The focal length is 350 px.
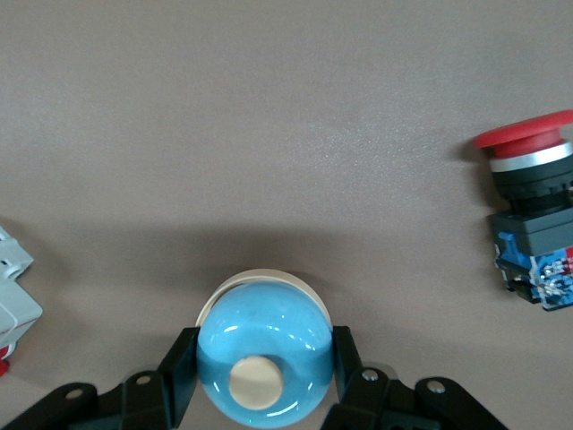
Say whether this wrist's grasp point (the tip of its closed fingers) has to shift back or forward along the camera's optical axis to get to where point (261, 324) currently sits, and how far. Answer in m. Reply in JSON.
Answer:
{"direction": "back", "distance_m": 0.032}

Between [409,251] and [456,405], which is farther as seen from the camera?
[409,251]

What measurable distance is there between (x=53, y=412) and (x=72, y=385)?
0.010 m

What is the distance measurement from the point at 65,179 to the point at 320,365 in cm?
15.7

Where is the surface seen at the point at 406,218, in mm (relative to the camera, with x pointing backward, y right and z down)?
(-168, 57, 1)

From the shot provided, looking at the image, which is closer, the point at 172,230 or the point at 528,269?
the point at 528,269

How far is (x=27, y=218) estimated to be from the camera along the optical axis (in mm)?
182

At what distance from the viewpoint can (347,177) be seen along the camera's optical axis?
169 millimetres

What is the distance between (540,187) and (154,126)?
175 mm

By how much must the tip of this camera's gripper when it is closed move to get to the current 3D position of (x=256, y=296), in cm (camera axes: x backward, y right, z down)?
(2.4, -0.2, -2.8)

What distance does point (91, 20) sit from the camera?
0.173m

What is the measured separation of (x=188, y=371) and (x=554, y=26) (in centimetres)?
22.0

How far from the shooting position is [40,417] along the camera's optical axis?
0.094 m

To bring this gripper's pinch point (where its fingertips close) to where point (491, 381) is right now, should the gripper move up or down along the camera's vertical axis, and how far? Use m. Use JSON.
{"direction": "down", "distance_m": 0.022}

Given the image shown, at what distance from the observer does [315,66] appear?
6.57 inches

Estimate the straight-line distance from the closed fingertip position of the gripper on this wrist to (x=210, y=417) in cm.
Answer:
5.9

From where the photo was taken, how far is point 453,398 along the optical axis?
0.099 metres

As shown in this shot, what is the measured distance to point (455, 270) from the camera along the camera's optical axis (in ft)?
0.552

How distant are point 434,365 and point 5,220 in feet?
0.772

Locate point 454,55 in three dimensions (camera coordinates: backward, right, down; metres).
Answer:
(-0.162, 0.078, -0.076)

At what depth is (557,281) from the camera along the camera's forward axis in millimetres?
138

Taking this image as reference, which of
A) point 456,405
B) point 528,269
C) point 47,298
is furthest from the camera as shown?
point 47,298

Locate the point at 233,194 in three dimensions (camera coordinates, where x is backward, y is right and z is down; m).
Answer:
(-0.174, -0.028, -0.011)

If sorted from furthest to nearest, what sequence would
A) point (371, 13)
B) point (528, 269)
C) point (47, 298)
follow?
1. point (47, 298)
2. point (371, 13)
3. point (528, 269)

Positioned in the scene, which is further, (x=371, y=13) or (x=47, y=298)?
(x=47, y=298)

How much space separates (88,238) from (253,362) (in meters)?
0.115

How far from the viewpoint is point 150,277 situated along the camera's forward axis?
0.180 m
